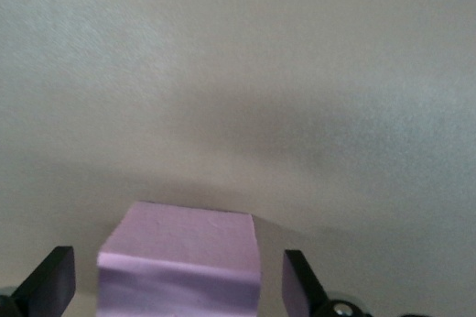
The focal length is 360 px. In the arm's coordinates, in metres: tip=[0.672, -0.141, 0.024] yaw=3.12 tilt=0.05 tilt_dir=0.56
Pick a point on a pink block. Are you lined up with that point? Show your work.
Pink block: pixel (181, 250)
Going straight down, the gripper lands at: (179, 268)
Gap right in the image ~ 0.003 m
Gap up in the image ~ 0.018 m
Image right, in the arm's axes = (cos(yaw), sin(yaw)) = (cos(3.12), sin(3.12)) = (-1.000, 0.022)
Image up, in the arm's axes = (-sin(yaw), cos(yaw)) = (-0.022, -1.000)
Move = gap right * image right + gap up * image up = 0.003 * (-1.000, 0.022) + 0.018 * (-0.022, -1.000) = (-0.003, -0.018) m
Goal = tip + move = (0.672, -0.141) + (-0.003, -0.018) = (0.669, -0.159) m
Distance to move = sqrt((-0.003)**2 + (-0.018)**2) = 0.018 m
Lined up (within 0.02 m)? 0.018 < 0.02, so yes
